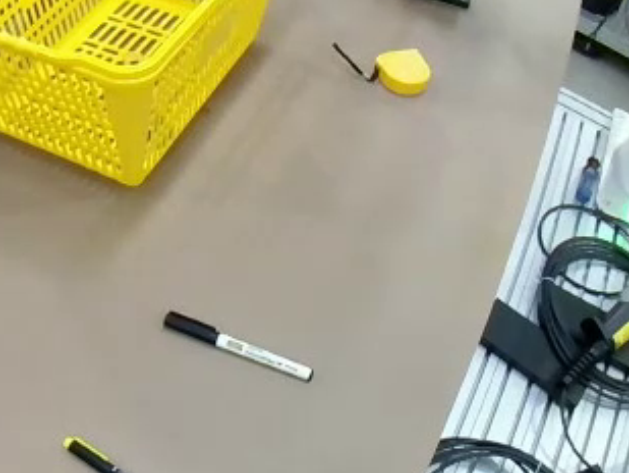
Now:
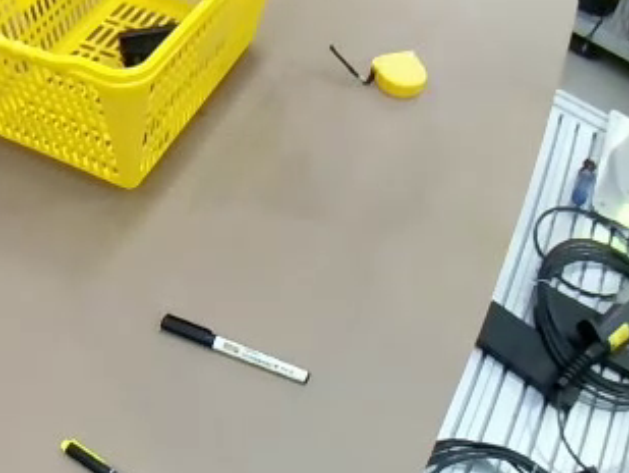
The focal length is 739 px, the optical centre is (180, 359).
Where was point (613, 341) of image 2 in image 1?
[617, 339]
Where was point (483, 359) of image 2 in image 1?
[487, 357]
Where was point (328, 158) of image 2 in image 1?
[332, 155]
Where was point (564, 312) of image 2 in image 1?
[568, 310]
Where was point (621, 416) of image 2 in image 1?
[625, 415]
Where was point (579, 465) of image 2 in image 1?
[582, 464]
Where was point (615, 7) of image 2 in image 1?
[619, 5]
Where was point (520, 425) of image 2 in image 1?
[523, 423]
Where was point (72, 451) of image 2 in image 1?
[75, 448]
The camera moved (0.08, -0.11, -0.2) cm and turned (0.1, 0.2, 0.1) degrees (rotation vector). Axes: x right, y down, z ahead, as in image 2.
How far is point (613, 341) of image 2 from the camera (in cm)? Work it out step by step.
Match in image 1: (617, 339)
Lens distortion: too large to triangulate
Estimated depth ~ 76.2 cm
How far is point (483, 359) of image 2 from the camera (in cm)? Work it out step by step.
Match in image 1: (487, 357)
Lens distortion: too large to triangulate
Estimated depth ~ 80.1 cm
